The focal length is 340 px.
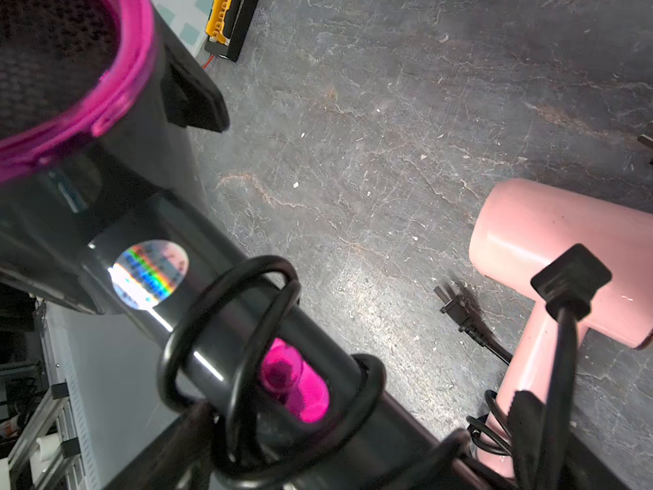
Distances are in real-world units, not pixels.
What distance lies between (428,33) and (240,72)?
0.296 m

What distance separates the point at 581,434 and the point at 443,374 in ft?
0.345

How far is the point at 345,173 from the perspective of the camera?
1.252ft

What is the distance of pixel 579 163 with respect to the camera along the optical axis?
9.77 inches

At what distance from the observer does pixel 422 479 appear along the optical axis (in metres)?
0.075

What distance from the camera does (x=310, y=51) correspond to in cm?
43.0

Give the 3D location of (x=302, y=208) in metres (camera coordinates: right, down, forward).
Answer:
(-0.027, -0.043, 0.415)

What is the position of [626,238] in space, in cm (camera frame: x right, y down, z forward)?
(17.0, -0.4, 17.7)

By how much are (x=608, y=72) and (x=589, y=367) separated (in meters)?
0.210

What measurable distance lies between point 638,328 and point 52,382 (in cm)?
100.9

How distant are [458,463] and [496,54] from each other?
1.062 feet

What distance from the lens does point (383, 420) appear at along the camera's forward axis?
0.082m

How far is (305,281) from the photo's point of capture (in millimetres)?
403

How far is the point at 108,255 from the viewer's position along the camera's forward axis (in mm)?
89

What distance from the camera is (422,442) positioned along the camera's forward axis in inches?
3.24

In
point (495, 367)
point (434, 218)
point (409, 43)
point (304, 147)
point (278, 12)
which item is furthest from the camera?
point (278, 12)

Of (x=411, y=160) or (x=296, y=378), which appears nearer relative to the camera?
(x=296, y=378)

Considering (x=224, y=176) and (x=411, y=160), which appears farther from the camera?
(x=224, y=176)

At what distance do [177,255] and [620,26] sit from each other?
34.2cm

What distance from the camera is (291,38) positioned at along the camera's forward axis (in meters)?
0.453

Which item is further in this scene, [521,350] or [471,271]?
[471,271]

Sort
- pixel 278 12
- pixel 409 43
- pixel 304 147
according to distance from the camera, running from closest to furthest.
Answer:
pixel 409 43 → pixel 304 147 → pixel 278 12

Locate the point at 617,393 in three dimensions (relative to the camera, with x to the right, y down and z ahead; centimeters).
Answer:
(20.7, 9.8, 22.5)
